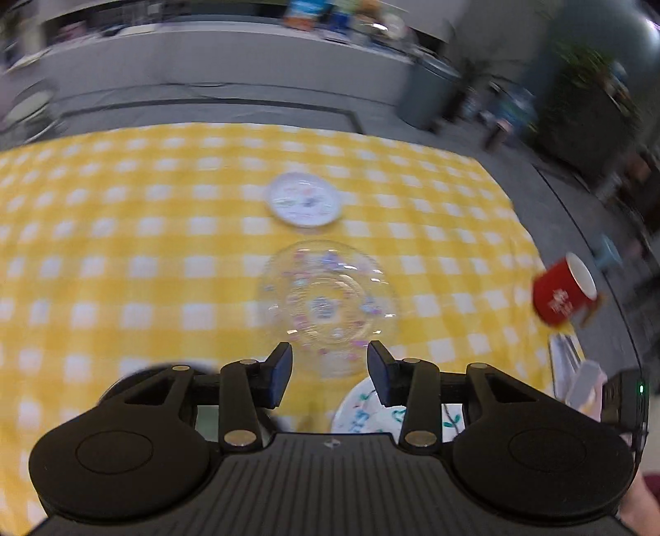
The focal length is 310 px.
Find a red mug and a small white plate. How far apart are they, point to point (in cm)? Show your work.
Red mug: at (567, 289), depth ~ 35.0 cm
Small white plate: at (303, 200), depth ~ 38.2 cm
Gap across the image ~ 39.3 cm
Depth gap = 38.2 - 35.0 = 3.2 cm
Straight-line distance = sqrt(gap across the image**2 + depth gap**2) = sqrt(39.3**2 + 3.2**2) = 39.4 cm
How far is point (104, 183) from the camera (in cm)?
31.1
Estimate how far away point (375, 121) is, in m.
1.406
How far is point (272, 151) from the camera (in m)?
0.424
